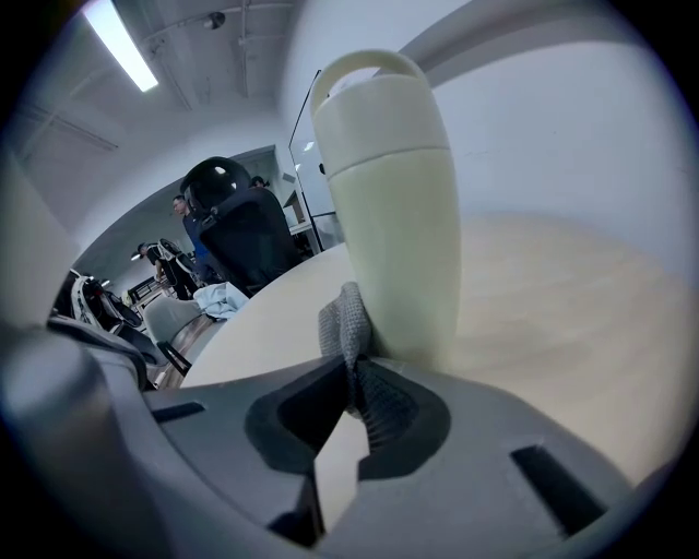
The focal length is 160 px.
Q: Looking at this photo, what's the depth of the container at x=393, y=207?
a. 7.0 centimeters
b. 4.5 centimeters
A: a
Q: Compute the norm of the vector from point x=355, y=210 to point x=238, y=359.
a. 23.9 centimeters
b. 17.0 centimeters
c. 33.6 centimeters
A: a
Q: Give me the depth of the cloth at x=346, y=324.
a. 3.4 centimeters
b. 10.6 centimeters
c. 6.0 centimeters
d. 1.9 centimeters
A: b
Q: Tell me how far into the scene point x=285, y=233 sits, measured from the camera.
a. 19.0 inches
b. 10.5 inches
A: a
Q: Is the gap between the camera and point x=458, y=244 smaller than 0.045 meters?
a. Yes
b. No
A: b
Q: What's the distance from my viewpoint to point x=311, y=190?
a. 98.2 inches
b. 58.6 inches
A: b
